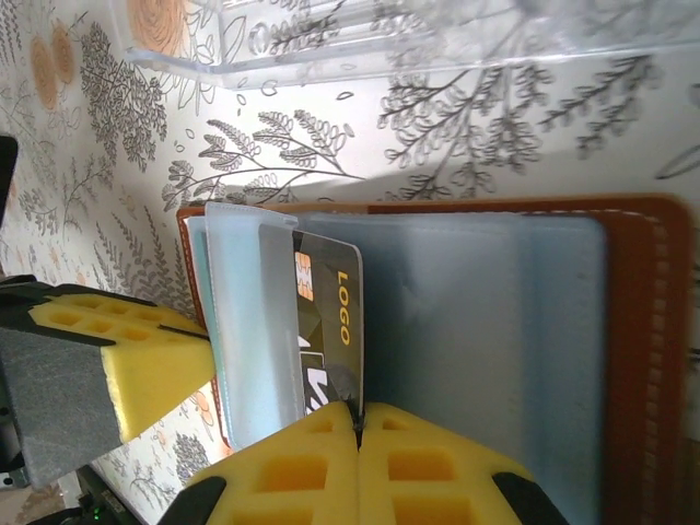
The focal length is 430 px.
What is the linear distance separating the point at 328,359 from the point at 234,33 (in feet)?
0.315

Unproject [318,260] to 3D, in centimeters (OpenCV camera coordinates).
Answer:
(-0.8, 0.0, 9.8)

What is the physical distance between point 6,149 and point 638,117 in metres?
0.195

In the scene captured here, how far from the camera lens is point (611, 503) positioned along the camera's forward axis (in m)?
0.080

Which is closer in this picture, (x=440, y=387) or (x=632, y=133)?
(x=632, y=133)

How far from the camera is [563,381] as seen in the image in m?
0.077

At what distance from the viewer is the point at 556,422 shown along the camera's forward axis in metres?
0.080

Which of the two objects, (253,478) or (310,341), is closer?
(253,478)

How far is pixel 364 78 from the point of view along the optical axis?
0.096 m

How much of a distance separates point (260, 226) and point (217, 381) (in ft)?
0.290

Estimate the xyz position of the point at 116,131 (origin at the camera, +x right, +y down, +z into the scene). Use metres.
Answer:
(-0.109, -0.060, 0.195)

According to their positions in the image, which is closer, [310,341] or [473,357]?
[473,357]

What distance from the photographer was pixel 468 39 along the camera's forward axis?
0.078 metres

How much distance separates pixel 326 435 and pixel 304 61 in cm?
8.7

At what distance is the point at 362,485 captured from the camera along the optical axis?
61 millimetres

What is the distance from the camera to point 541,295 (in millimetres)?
76

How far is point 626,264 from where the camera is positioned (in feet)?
0.225

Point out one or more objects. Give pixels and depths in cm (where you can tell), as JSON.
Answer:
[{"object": "card holder", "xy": [640, 329], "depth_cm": 7.0}, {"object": "table", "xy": [130, 131], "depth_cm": 18.4}, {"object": "dark card", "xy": [329, 312], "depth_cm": 9.8}, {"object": "clear tray", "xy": [439, 49]}]
